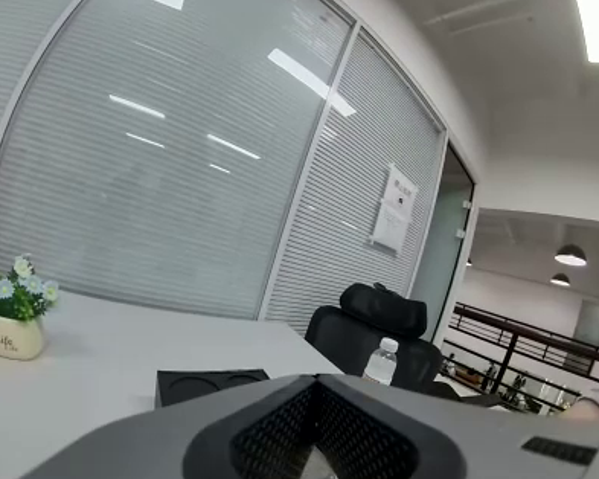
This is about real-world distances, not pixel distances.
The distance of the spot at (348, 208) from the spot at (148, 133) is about 36.5 inches.
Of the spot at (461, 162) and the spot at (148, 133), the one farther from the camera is the spot at (461, 162).
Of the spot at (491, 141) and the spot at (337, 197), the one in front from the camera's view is the spot at (337, 197).
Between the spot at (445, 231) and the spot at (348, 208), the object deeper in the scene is the spot at (445, 231).
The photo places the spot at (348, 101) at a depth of 43.0 inches.
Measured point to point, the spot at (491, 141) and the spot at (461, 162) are 36.5 inches apart.
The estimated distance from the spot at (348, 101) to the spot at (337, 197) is 20.3 inches.
